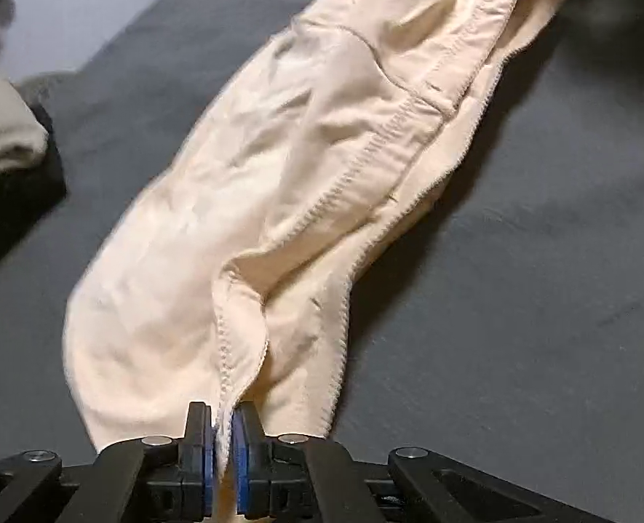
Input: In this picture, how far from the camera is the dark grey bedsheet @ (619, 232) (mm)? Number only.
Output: 153
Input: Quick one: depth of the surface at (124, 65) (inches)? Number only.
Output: 18.7
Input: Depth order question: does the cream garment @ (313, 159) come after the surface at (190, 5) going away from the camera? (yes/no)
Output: no
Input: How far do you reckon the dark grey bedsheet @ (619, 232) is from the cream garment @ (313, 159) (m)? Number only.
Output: 0.112
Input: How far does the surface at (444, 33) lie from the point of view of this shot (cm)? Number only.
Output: 22.1
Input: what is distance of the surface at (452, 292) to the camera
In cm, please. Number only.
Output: 17.0
